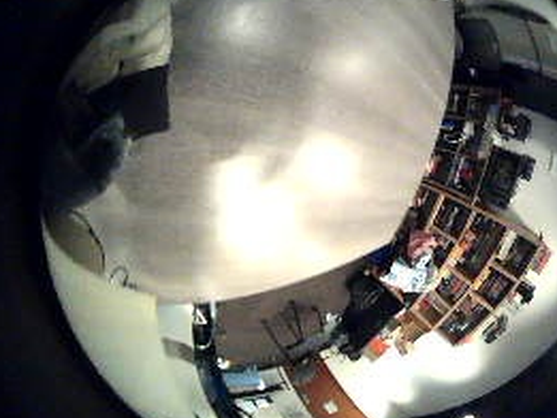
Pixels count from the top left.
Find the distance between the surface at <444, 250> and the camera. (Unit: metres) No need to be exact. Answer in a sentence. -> In this image, the depth of the surface at <444, 250> is roughly 1.2 metres.
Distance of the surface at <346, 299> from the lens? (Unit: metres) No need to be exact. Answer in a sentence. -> The range from the camera to the surface at <346, 299> is 2.2 metres.
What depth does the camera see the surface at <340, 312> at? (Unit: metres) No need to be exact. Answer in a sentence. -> The estimated depth of the surface at <340, 312> from the camera is 2.4 metres.
